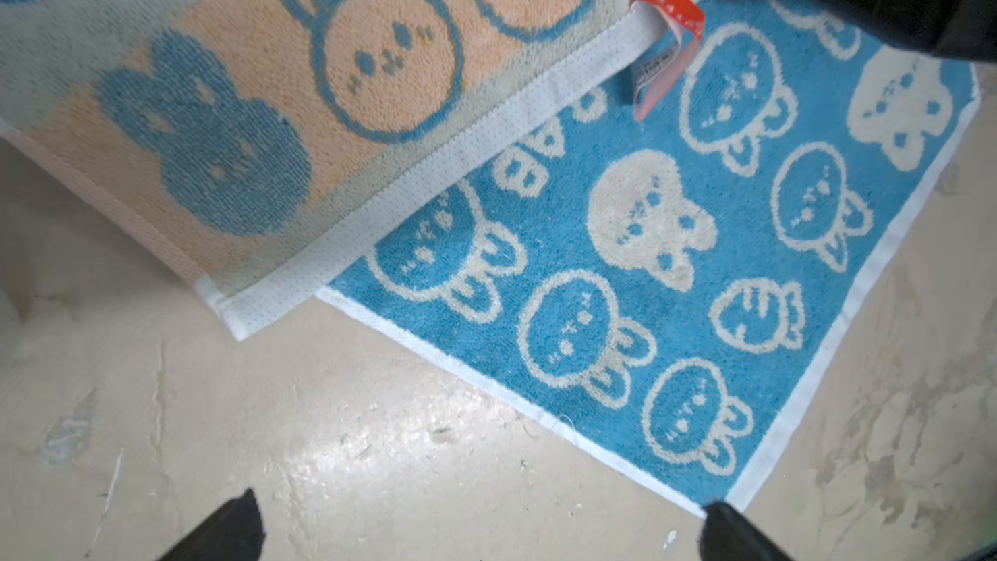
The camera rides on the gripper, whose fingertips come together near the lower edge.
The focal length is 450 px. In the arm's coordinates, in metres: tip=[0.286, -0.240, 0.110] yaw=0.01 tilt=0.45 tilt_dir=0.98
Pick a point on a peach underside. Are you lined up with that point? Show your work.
Peach underside: pixel (347, 55)
Where the gripper would land: (414, 379)
Gap right in the image ≈ -0.023 m
Gap up in the image ≈ 0.115 m
Image right, in the arm's axes = (cos(yaw), sin(yaw)) = (cos(0.01), sin(0.01)) = (1.000, 0.010)
Image up, in the arm's axes = (-sin(yaw), cos(yaw)) = (-0.010, 1.000)
Move = gap right × image right + gap up × image up = -0.023 × (1.000, 0.010) + 0.115 × (-0.010, 1.000) = (-0.024, 0.115) m
Target = tip + move = (0.286, -0.240) + (-0.024, 0.115) = (0.262, -0.125) m
Distance to move = √((-0.024)² + 0.115²) = 0.117 m
Lined up (within 0.02 m)? 0.117 ≥ 0.02, so no
